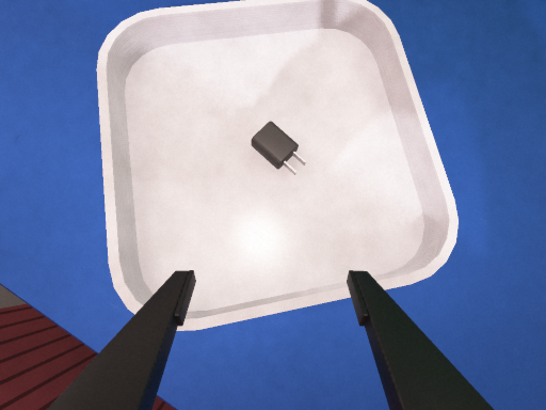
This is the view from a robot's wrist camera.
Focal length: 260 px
The plug at (276, 146) has a depth from the camera of 22.9 centimetres.
The estimated depth of the tray at (229, 193) from the camera is 23.5 centimetres.
Point (458, 179) is at a depth of 25.6 centimetres.
The estimated depth of point (403, 106) from the camera is 24.4 centimetres.
Relative to the camera, point (444, 80) sits at a depth of 27.9 centimetres.
In camera coordinates, point (273, 65) has a depth of 26.7 centimetres.
In this image, the depth of point (476, 328) is roughly 22.7 centimetres.
